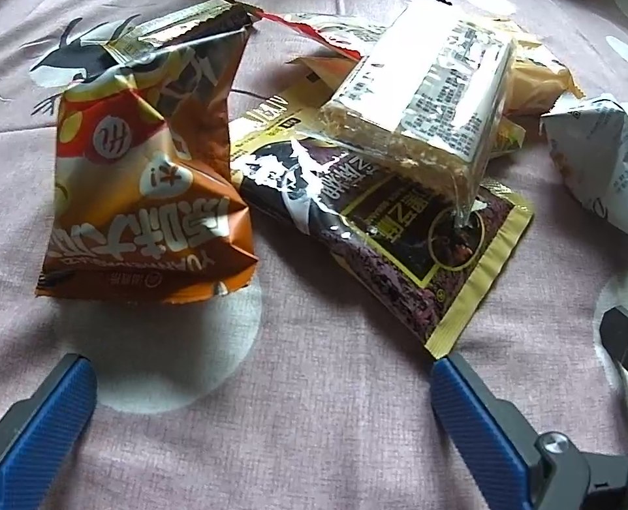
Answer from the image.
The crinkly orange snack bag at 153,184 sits 95 millimeters from the camera.
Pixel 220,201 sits 106 millimeters from the camera.
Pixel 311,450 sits 100 millimeters from the camera.
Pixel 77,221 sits 94 millimeters from the camera.
